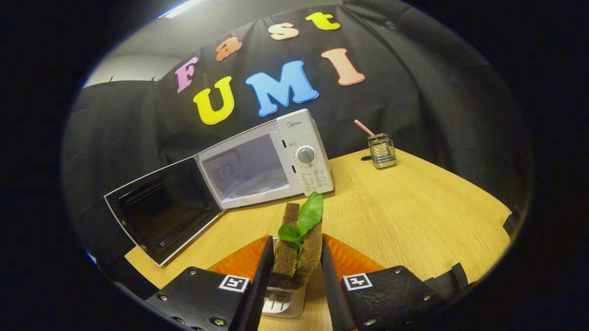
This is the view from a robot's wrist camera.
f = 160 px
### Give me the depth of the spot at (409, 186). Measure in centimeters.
around 28.7 centimeters

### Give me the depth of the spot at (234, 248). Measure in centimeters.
around 29.2 centimeters

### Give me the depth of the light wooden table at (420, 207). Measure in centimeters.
around 21.0 centimeters

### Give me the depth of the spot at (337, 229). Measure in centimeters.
around 25.8 centimeters

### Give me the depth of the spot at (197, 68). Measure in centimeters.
around 80.9 centimeters

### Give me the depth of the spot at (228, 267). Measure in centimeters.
around 7.8 centimeters

